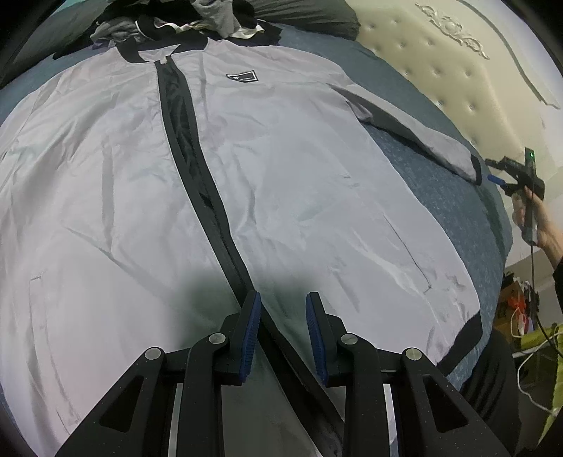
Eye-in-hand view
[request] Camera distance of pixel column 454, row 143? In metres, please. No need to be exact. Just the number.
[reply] 0.36
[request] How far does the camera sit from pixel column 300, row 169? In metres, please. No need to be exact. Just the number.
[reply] 0.19
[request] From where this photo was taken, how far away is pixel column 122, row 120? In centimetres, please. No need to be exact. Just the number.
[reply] 15
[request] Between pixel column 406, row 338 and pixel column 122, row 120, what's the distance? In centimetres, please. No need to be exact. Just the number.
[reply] 32
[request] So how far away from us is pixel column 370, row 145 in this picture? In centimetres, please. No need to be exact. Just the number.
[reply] 25
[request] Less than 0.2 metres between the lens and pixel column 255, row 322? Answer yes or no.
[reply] yes
